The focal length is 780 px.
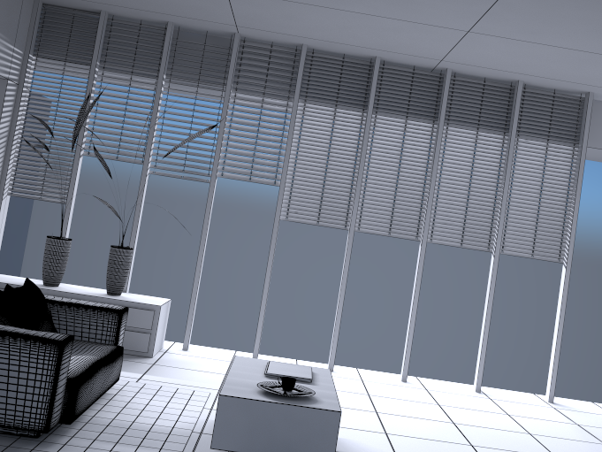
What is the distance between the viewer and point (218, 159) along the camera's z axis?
7.46 m

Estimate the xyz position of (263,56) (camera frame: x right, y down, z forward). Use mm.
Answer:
(-364, -1670, 7599)

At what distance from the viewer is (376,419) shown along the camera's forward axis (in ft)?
19.0

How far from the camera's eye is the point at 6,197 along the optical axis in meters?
7.53

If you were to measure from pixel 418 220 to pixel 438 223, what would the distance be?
7.5 inches

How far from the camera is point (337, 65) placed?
7591 mm

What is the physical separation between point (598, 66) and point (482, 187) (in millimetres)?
1669

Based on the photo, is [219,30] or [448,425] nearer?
[448,425]

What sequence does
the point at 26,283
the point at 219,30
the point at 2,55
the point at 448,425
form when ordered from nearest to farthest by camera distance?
the point at 26,283, the point at 448,425, the point at 2,55, the point at 219,30

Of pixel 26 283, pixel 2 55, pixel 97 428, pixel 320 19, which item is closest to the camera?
pixel 97 428

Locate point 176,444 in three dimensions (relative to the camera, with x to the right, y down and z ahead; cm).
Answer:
(-70, 122, 452)

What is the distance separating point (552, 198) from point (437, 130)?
4.43 ft

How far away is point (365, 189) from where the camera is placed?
24.9ft

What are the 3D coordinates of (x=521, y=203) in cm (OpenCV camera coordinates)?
(219, -22, 764)

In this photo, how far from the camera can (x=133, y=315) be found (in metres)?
6.86

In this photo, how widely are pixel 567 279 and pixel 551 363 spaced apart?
0.84m

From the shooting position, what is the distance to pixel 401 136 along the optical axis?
761 cm

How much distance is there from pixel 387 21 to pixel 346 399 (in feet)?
10.0

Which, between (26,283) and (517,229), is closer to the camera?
(26,283)

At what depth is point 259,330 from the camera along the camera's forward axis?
7469 millimetres

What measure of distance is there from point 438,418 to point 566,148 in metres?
3.15

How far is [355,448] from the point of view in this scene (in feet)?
16.3
